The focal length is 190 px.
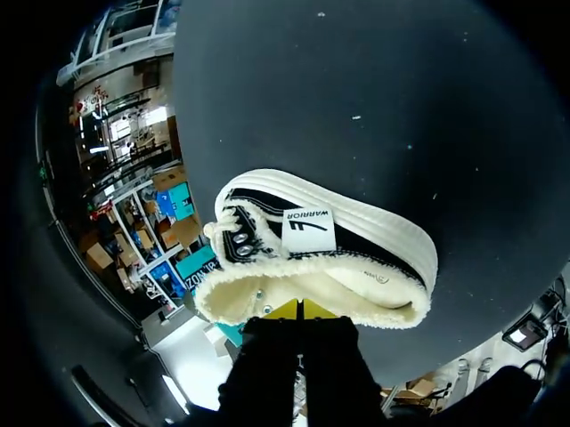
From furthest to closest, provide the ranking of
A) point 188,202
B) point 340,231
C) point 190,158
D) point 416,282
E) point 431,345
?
point 188,202, point 190,158, point 431,345, point 340,231, point 416,282

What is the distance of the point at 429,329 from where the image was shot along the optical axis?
141mm

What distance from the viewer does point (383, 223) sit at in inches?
4.62

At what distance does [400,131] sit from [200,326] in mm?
4200

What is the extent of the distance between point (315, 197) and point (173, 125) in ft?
6.335

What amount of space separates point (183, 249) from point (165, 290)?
1106 millimetres

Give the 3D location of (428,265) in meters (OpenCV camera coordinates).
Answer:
(0.085, 0.025, 0.098)

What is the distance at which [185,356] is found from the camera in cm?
256.7

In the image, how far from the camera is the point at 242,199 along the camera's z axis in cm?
17.5

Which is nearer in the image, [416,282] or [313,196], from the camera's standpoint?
[416,282]

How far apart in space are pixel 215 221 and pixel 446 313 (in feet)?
1.550

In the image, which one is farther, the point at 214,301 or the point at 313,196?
the point at 313,196

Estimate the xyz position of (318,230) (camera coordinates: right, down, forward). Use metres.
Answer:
(0.013, 0.002, 0.119)

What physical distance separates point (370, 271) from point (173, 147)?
200.0 cm

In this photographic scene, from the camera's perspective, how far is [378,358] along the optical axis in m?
0.232

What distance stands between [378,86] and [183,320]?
4.380m

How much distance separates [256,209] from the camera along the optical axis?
0.516ft

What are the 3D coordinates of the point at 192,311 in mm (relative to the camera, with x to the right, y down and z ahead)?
(-1585, 1284, 2310)

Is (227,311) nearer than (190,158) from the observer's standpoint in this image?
Yes

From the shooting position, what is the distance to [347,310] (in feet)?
0.453

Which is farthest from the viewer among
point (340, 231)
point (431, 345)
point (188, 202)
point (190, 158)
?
point (188, 202)

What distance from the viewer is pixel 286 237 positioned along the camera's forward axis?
12.0 centimetres

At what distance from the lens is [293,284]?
161 mm
